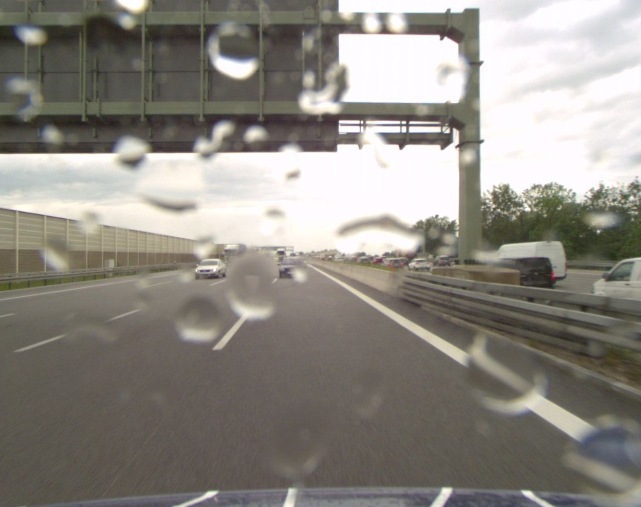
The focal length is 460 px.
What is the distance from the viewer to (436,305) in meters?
11.1

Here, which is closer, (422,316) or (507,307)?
(507,307)

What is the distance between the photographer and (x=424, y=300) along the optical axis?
12093 millimetres

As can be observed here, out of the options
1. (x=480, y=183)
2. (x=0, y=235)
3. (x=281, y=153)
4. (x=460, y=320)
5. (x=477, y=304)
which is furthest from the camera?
(x=0, y=235)

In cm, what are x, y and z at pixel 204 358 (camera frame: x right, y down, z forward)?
(-195, 174, 741)

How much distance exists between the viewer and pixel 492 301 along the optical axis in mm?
8954

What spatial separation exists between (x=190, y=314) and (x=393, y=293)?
7085 mm

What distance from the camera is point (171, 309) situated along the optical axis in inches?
571

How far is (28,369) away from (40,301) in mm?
13896

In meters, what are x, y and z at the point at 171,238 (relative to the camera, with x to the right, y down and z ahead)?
(-26.30, -2.55, 78.00)

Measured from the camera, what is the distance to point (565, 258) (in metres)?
26.7

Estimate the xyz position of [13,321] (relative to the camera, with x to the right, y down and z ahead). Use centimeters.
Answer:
(-882, 193, 1248)

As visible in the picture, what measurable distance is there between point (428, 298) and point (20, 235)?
35180mm

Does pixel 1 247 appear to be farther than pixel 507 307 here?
Yes

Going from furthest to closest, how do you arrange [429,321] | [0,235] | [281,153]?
[0,235]
[281,153]
[429,321]

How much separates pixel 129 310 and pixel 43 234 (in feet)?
97.3

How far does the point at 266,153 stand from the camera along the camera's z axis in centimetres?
1688

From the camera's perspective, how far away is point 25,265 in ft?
115

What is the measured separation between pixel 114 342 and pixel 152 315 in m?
4.04

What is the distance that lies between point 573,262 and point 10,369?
1088 inches

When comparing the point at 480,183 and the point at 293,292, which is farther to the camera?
the point at 293,292

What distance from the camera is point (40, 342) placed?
9.02 m

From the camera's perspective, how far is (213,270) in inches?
1297
